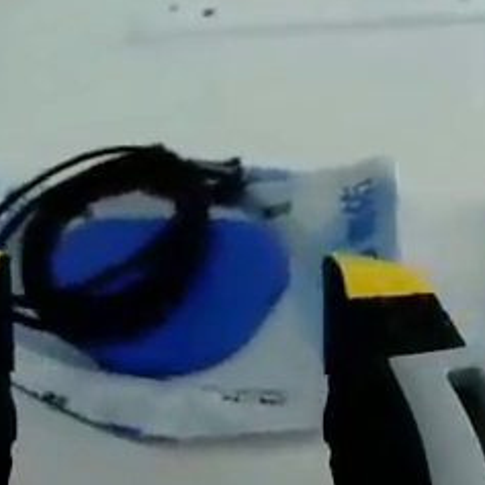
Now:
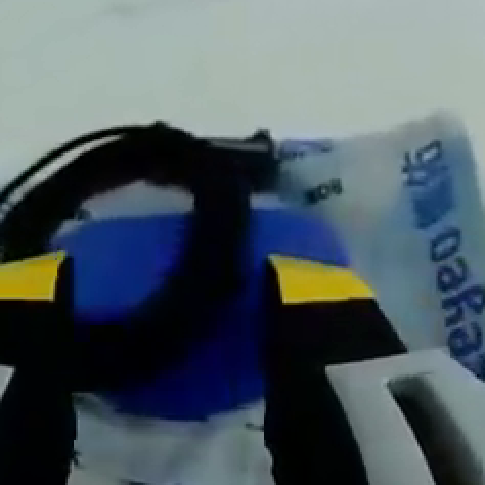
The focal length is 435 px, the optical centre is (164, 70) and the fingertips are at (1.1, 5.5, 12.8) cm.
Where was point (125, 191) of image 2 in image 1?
[125, 198]
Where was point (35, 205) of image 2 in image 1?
[50, 204]
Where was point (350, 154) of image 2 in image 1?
[302, 183]
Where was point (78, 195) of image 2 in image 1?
[87, 198]
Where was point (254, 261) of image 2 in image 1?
[219, 260]
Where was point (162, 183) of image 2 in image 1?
[153, 193]
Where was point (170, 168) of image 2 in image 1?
[165, 181]
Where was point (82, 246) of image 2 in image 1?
[79, 240]
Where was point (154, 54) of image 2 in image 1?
[161, 82]
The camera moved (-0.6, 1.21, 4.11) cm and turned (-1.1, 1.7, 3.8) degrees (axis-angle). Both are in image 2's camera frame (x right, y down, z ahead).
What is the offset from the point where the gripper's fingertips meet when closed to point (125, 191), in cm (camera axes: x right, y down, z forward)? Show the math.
Match in image 1: (125, 198)
Lens distortion: small
Corrected for the turn = (125, 198) rotated by (1.1, -1.7, -3.8) degrees = (120, 192)
Disparity in x = 120 − 125 = -5 px, too small to triangulate
Estimated depth ≈ 16.6 cm
Right of the camera = (x − centre x) × depth / focal length = (125 − 164) × 16.6 / 435 = -1.5 cm
Down from the camera = (y − centre y) × depth / focal length = (191 − 70) × 16.6 / 435 = 4.6 cm
Offset = (right, down, depth) − fingertips = (-1.5, 4.6, 16.6) − (1.1, 5.5, 12.8) = (-2.6, -0.9, 3.8) cm
Would the fingertips close on that exact spot? no
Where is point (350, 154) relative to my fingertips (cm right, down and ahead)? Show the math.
Match in image 1: (302, 183)
Lens distortion: large, but it has little effect on this depth
Corrected for the turn = (302, 183) rotated by (1.1, -1.7, -3.8) degrees = (294, 164)
Disparity in x = 294 − 350 = -56 px
Pixels from centre = 294 − 164 = 130 px
Depth = (focal length × move right − pixels from centre × move ahead) / disparity = (435 × (-0.6) − 130 × 4.11) / (-56) = (-261 − 534.3) / (-56) = -795.3 / (-56) = 14.2 cm
Right of the camera ≈ 6.6 cm
Down from the camera ≈ 3.0 cm
Offset = (right, down, depth) − fingertips = (6.6, 3.0, 14.2) − (1.1, 5.5, 12.8) = (5.5, -2.5, 1.4) cm
Would the fingertips close on that exact spot? no
